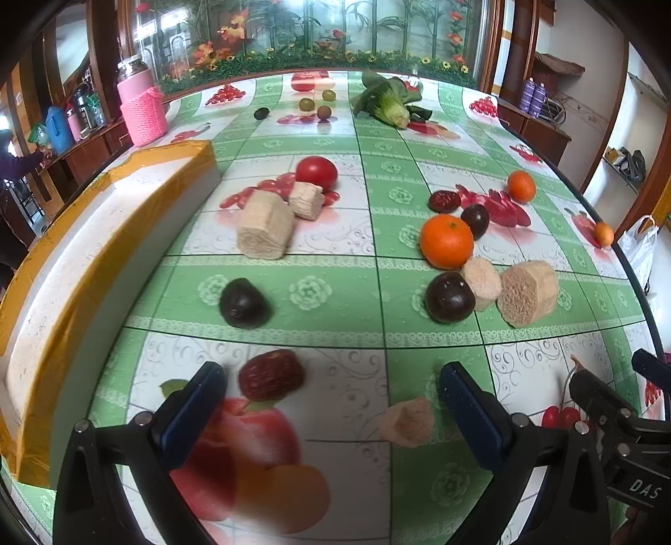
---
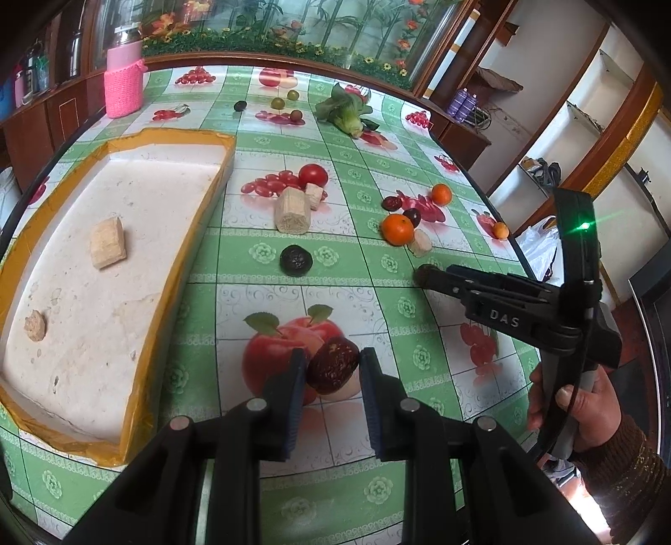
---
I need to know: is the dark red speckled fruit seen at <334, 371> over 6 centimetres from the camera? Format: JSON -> {"answer": true}
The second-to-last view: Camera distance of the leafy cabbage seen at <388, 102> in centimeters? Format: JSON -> {"answer_cm": 28.2}
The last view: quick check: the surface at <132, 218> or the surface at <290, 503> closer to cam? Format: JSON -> {"answer": "surface at <290, 503>"}
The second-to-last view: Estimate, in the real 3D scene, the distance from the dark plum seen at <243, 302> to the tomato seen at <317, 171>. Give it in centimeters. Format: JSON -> {"answer_cm": 11.5}
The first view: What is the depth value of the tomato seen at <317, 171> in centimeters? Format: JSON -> {"answer_cm": 17.7}
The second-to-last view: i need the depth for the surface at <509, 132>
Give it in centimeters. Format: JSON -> {"answer_cm": 37.2}
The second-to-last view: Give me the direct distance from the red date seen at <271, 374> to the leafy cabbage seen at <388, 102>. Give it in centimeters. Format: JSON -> {"answer_cm": 36.0}
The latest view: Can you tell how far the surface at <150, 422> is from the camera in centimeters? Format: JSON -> {"answer_cm": 9.9}
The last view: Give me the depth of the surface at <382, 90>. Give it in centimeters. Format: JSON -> {"answer_cm": 103.0}
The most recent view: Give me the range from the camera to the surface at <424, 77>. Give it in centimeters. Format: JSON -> {"answer_cm": 99.9}
